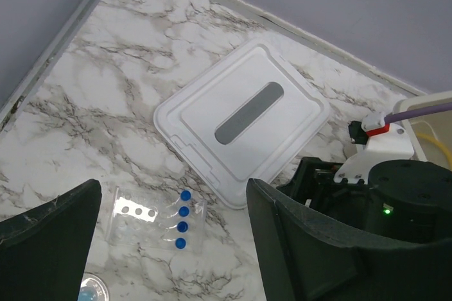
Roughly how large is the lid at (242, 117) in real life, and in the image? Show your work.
Real size ≈ 21.3 cm
Endpoints: (201, 75), (287, 163)
Size in pixels = √((287 − 201)² + (163 − 75)²) = 123 px
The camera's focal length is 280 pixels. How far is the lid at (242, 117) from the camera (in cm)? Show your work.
Distance = focal length × real size ÷ size in pixels = 280 × 21.3 ÷ 123 = 48.5 cm
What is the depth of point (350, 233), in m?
0.08
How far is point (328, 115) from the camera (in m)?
0.52
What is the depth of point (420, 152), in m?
0.37
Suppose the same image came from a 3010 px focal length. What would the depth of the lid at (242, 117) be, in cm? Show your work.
Distance = focal length × real size ÷ size in pixels = 3010 × 21.3 ÷ 123 = 521.2 cm
